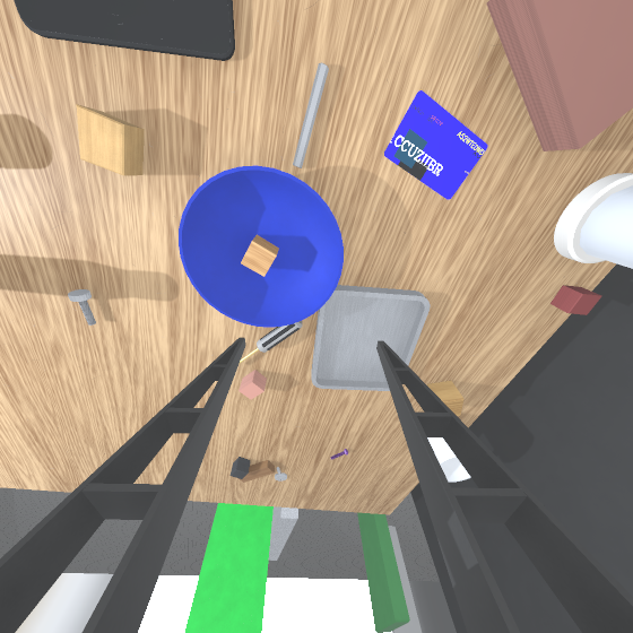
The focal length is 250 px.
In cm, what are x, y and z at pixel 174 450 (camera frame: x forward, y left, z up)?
(46.4, 26.8, -25.3)

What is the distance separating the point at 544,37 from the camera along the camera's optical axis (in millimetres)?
173

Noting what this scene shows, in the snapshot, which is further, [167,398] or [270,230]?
[167,398]

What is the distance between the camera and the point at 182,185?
242 millimetres

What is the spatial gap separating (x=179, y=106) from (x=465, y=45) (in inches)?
9.53

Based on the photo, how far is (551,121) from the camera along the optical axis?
21.1cm

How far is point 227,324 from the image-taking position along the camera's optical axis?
326 millimetres

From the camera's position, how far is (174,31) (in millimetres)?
183

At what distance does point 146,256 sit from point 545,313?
513 mm

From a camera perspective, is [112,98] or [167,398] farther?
[167,398]

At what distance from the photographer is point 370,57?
20.0cm

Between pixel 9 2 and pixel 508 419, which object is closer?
pixel 9 2

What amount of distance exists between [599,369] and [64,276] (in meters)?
0.73

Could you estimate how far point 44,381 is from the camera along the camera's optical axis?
364 mm

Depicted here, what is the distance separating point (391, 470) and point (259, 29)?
0.69 m

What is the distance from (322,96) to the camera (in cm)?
21.2

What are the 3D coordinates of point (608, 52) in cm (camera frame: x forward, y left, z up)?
(17.7, -21.1, 19.0)
